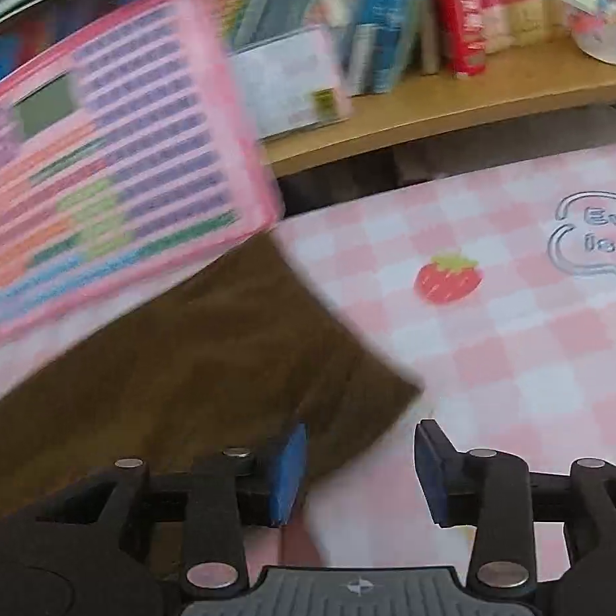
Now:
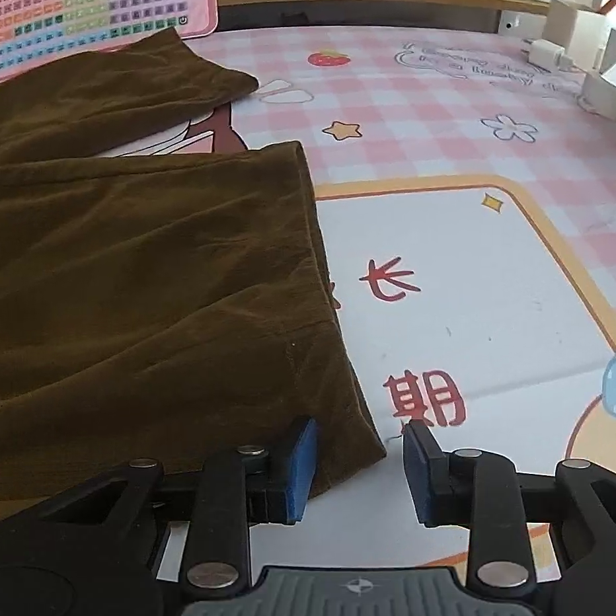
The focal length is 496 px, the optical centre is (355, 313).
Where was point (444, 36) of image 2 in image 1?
[605, 165]
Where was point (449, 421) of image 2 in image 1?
out of view
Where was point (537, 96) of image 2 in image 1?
out of view
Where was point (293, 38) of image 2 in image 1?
[389, 226]
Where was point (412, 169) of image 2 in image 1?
hidden
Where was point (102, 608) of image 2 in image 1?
on the gripper
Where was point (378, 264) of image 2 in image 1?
out of view
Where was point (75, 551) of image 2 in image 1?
on the gripper
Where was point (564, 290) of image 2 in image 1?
out of view
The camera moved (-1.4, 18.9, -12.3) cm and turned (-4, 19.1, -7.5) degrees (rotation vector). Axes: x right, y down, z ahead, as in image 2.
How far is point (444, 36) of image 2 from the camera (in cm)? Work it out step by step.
In image 1: (605, 165)
Lens distortion: too large to triangulate
Depth by eye ~ 47.4 cm
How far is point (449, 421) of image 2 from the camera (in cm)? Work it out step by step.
In image 1: out of view, so can't triangulate
Depth by eye ~ 18.0 cm
